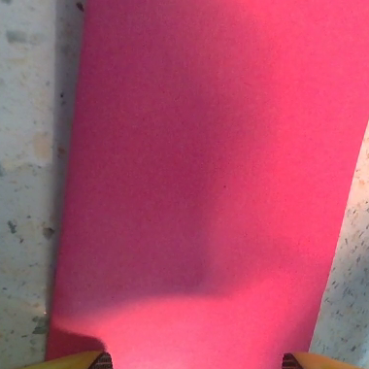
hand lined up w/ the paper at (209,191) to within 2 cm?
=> No
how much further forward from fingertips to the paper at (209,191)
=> Roughly 0.020 m.
